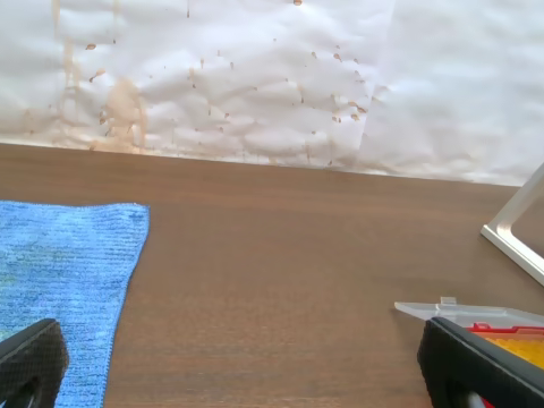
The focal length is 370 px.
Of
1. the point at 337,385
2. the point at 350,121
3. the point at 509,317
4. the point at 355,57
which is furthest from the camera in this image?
the point at 350,121

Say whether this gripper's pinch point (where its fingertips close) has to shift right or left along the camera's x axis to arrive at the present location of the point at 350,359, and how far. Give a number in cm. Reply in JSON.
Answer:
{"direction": "right", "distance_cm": 7.4}

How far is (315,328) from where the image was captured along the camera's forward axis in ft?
1.093

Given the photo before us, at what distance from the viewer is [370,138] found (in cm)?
64.3

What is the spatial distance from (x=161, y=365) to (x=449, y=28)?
0.613m

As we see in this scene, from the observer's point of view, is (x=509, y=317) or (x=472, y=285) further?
(x=472, y=285)

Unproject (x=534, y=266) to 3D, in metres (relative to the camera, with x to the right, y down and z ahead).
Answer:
(0.306, 0.074, 0.463)

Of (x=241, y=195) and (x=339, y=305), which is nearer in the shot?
(x=339, y=305)

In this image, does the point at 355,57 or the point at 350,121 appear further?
the point at 350,121

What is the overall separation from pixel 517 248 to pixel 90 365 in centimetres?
50.2

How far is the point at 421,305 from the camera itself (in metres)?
0.384

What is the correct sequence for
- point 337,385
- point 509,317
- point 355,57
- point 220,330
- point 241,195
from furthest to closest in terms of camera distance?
point 355,57
point 241,195
point 509,317
point 220,330
point 337,385

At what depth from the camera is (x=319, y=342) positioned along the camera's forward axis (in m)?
0.320

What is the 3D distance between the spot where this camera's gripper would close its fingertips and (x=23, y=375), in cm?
5.0

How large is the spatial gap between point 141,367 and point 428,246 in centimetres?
37.8

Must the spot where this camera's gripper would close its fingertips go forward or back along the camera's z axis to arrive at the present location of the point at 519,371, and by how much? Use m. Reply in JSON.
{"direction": "back", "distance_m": 0.026}

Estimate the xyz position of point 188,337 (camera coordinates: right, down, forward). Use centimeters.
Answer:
(-6.9, 11.0, 29.8)

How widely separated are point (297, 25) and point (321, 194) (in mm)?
251

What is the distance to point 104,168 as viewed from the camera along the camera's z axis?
52.4cm

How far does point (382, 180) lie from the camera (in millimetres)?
650

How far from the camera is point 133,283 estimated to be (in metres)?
0.336

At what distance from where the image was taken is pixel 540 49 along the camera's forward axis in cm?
62.8

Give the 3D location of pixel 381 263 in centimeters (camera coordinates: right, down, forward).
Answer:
(12.5, 6.9, 43.8)

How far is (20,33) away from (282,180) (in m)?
0.434

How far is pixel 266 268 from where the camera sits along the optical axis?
1.295 feet

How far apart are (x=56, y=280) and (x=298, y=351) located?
224mm

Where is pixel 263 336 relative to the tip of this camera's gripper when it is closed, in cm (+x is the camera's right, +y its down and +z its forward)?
(0.2, 7.6, 21.8)
